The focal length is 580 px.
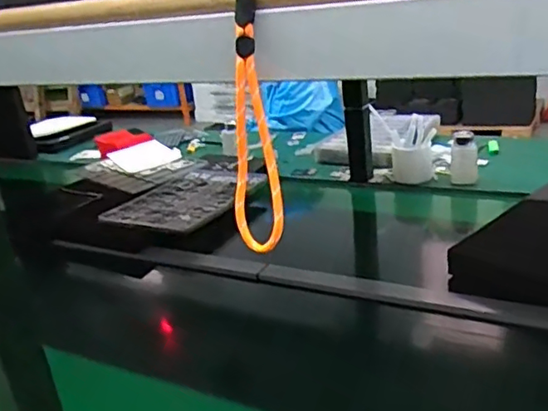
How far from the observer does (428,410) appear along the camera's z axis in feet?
4.768

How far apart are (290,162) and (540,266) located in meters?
0.793

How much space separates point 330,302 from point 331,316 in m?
0.036

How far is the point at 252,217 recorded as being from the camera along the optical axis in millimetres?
1352

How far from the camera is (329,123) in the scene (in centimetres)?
195.6

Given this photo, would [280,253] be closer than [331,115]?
Yes

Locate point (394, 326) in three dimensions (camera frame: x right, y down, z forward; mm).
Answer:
(309, 310, 1487)

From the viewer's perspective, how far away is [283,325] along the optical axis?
1.491 metres

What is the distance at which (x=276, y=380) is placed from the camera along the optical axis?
57.98 inches

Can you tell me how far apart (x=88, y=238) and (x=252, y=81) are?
1128 millimetres

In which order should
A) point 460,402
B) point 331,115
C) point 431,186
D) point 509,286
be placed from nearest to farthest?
1. point 509,286
2. point 431,186
3. point 460,402
4. point 331,115

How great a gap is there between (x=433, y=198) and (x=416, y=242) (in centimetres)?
13.3

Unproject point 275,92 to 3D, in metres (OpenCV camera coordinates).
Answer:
(0.004, -0.373, 1.914)

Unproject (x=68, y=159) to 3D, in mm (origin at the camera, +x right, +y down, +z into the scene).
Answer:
(-673, -152, 1917)

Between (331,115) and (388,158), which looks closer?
(388,158)

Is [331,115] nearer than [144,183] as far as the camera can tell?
No

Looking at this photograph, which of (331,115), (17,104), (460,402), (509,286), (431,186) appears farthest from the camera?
(331,115)

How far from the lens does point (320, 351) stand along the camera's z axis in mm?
1486

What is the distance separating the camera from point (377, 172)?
4.415 ft

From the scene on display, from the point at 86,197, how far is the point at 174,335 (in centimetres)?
54.5

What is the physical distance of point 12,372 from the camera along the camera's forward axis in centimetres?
57.5

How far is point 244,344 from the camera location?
147.0cm

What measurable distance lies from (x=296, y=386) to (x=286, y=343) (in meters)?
0.109
